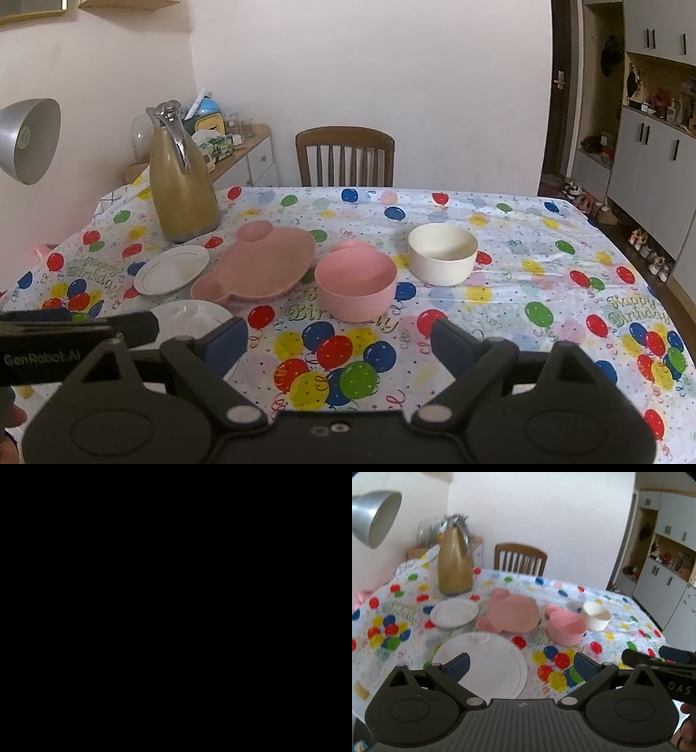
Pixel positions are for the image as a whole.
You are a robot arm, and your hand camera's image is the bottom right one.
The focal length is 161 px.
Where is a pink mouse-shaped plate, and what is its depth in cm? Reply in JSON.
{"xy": [512, 612], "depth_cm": 53.4}
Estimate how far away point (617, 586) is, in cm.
294.1
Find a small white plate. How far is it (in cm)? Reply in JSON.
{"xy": [455, 612], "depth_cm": 47.6}
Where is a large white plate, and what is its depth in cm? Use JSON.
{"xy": [485, 665], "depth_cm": 35.1}
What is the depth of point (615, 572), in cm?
294.7
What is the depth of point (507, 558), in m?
1.388
